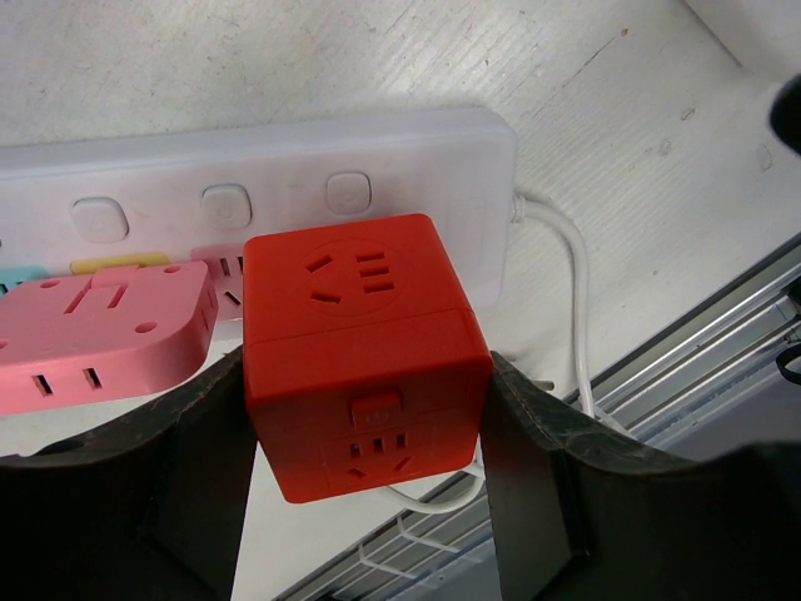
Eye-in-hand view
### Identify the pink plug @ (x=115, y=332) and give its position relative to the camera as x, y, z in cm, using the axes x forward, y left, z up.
13.5, 7.6, -0.8

